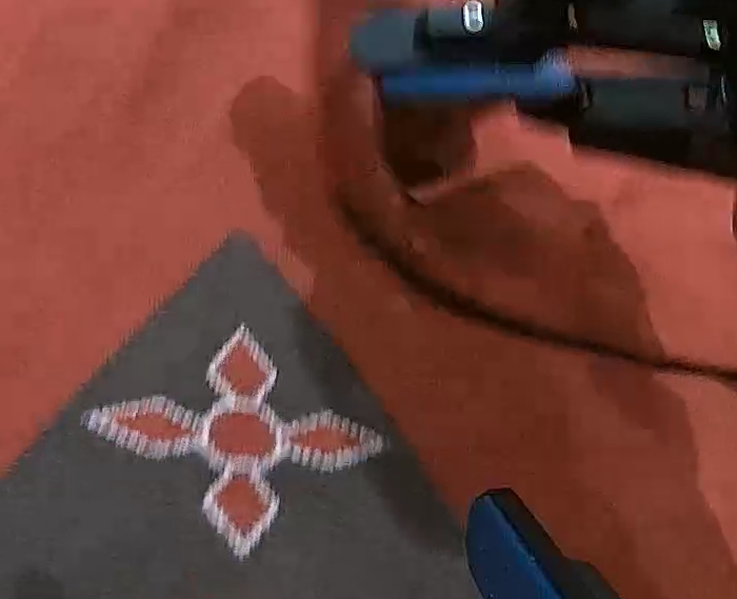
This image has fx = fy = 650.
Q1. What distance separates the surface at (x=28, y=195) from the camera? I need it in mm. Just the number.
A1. 170

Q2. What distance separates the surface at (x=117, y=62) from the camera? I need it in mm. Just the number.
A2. 208

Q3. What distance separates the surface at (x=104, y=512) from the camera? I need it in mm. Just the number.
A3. 136

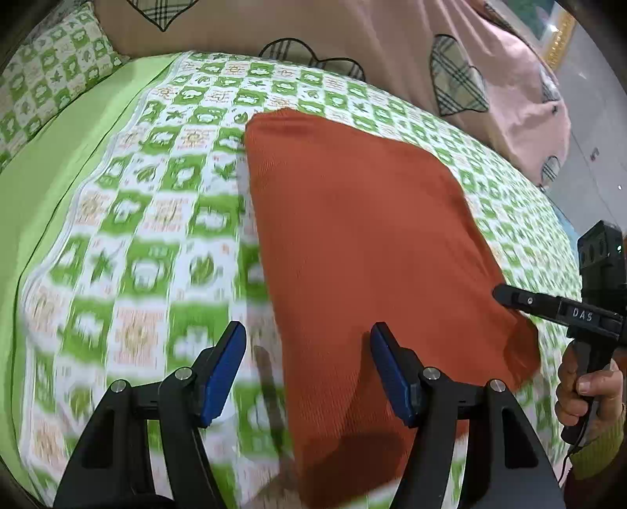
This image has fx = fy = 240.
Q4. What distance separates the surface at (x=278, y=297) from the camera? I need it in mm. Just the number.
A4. 140

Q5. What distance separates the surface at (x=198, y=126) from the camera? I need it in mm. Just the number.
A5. 222

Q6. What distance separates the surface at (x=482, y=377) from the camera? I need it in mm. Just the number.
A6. 139

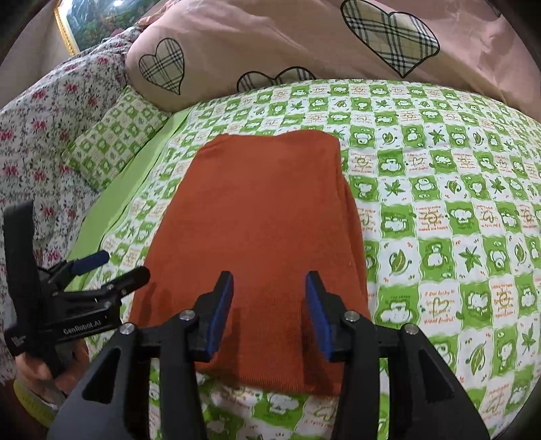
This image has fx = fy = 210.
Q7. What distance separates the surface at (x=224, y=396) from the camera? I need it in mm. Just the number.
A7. 127

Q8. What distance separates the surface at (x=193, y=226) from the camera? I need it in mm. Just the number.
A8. 214

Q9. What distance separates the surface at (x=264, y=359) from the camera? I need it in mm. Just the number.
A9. 123

